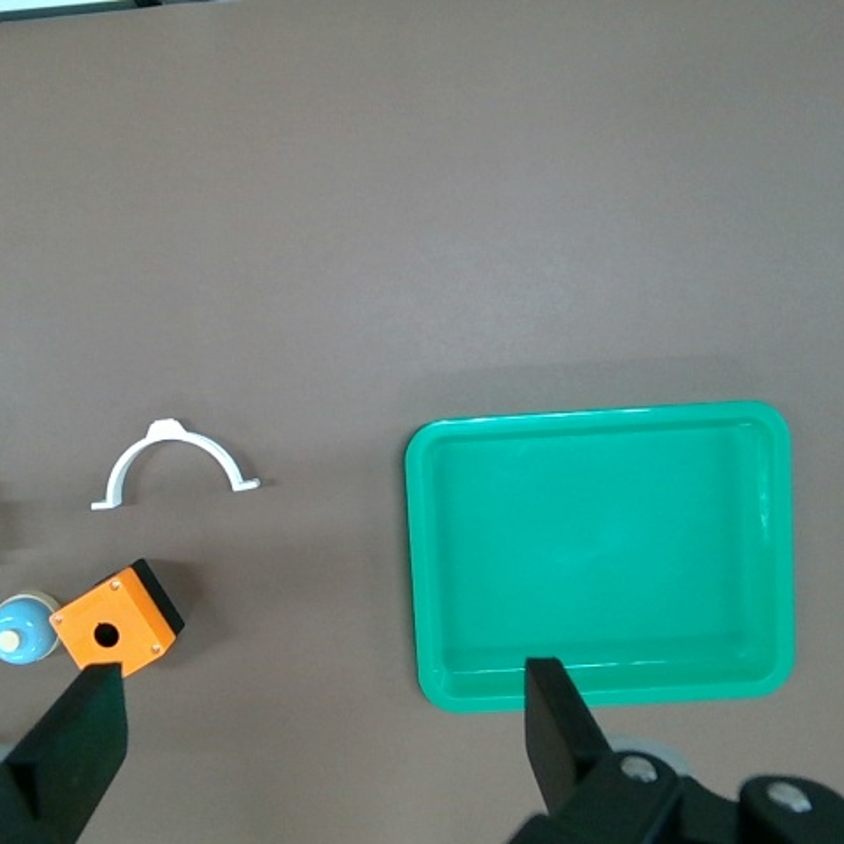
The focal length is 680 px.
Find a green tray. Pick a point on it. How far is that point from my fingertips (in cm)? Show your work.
Where the fingertips would meet: at (325, 672), depth ≈ 16.4 cm
Green tray: at (614, 544), depth ≈ 61.8 cm
Forward = object depth − fingertip depth = 61.8 − 16.4 = 45.4 cm
Right of the fingertips ≈ 23.3 cm
Down from the fingertips ≈ 4.9 cm
Total distance = √(forward² + right² + down²) = √(45.4² + 23.3² + 4.9²) = 51.3 cm
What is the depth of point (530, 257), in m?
0.603
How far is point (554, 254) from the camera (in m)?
0.602
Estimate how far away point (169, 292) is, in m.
0.613
